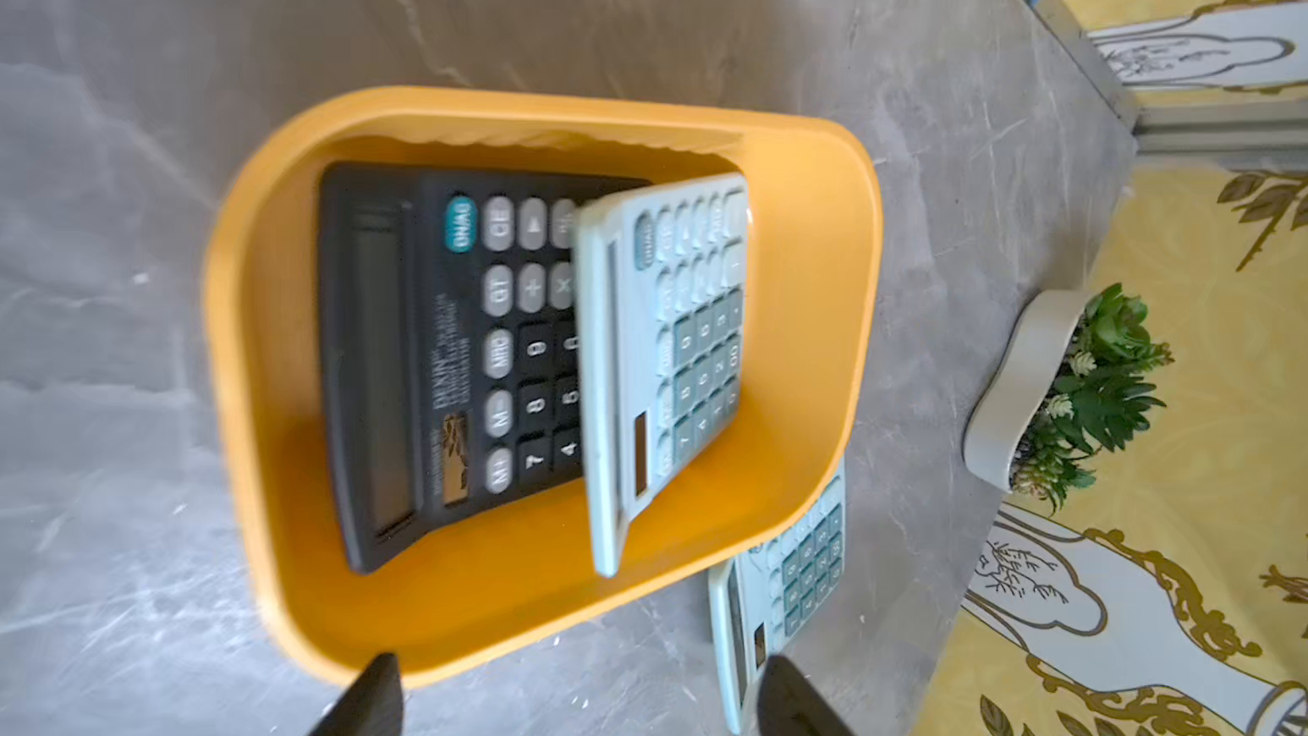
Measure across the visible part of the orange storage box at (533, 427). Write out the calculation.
Actual size ≈ 16.3 cm
Edge pixels: (520, 646), (553, 96)
Size in the image = √((553 - 520)² + (646 - 96)²) = 551 px
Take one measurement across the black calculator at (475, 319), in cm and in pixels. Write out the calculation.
Actual size ≈ 11.6 cm
Edge pixels: (465, 517), (484, 170)
Size in the image = √((484 - 465)² + (517 - 170)²) = 348 px
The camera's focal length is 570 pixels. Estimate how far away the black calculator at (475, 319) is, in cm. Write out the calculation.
Distance = focal length × actual size / size in the image = 570 × 11.6 / 348 = 19.0 cm
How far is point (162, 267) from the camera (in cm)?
17.3
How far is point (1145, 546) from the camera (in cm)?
52.7
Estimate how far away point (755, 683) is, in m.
0.36
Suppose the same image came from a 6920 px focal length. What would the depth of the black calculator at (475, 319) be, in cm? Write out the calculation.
Distance = focal length × actual size / size in the image = 6920 × 11.6 / 348 = 230.7 cm
